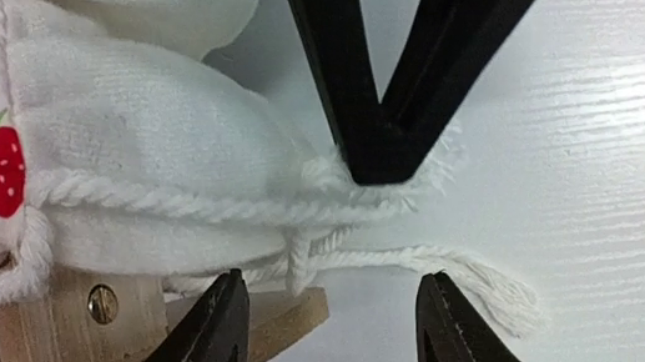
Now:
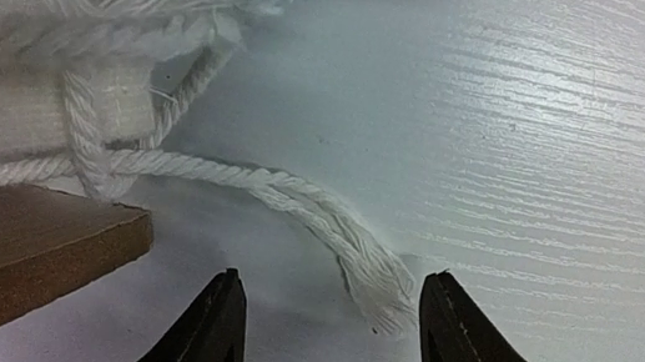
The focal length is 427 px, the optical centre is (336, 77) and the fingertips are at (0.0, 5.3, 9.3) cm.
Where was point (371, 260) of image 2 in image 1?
[499, 288]
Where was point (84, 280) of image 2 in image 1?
[294, 338]
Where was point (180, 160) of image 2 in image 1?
[351, 255]
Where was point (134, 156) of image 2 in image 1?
[322, 258]
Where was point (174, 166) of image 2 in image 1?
[348, 260]
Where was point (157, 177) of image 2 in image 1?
[338, 269]
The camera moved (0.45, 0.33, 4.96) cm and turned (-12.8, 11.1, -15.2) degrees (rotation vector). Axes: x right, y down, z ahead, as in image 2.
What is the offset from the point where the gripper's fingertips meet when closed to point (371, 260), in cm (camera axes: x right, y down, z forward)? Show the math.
Match in image 1: (499, 288)
Lens distortion: too large to triangulate
Depth by eye: about 11.2 cm
Right of the camera: about 1.0 cm
Down from the camera: about 5.1 cm
From the fingertips = (right, down, depth) - fingertips = (1.0, 5.1, 11.2) - (0.0, 5.3, 9.3) = (1.0, -0.2, 1.9) cm
Is that point where the fingertips would close? no
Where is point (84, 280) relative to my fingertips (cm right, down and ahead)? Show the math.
Match in image 1: (294, 338)
Lens distortion: too large to triangulate
Depth by eye: about 8.1 cm
Right of the camera: about -6.0 cm
Down from the camera: about 4.8 cm
From the fingertips = (right, down, depth) - fingertips = (-6.0, 4.8, 8.1) - (0.0, 5.3, 9.3) = (-6.0, -0.5, -1.2) cm
Is that point where the fingertips would close? no
